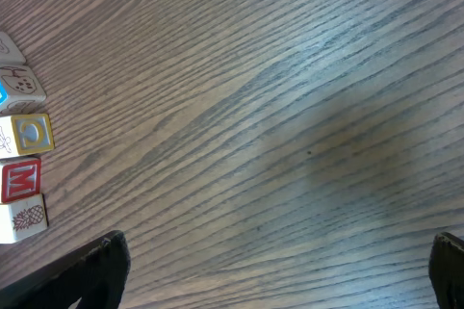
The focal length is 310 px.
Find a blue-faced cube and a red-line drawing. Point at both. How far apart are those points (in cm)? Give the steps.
Blue-faced cube: pixel (7, 89), depth ≈ 22.0 cm
Red-line drawing: pixel (31, 217), depth ≈ 24.7 cm
Gap across the image ≈ 9.9 cm
Depth gap = 24.7 − 22.0 = 2.7 cm
Total distance = √(gap across the image² + depth gap²) = √(9.9² + 2.7²) = 10.3 cm
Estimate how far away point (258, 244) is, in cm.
22.2
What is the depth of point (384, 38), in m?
0.189
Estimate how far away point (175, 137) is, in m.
0.227
